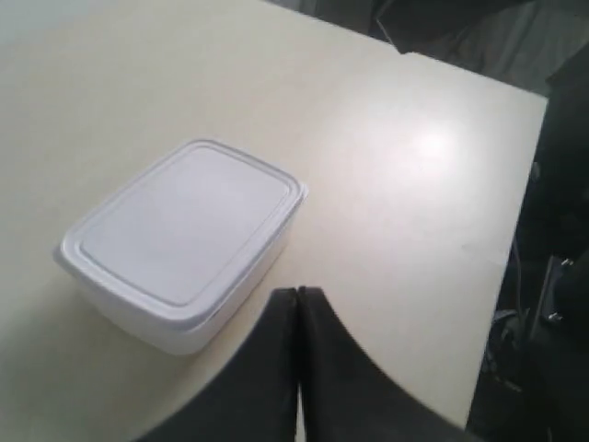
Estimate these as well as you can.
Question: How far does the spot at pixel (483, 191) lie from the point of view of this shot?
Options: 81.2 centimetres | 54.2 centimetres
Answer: 54.2 centimetres

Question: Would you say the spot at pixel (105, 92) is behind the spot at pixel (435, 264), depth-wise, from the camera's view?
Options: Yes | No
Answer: Yes

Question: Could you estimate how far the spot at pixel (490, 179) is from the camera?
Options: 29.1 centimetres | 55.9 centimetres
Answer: 55.9 centimetres

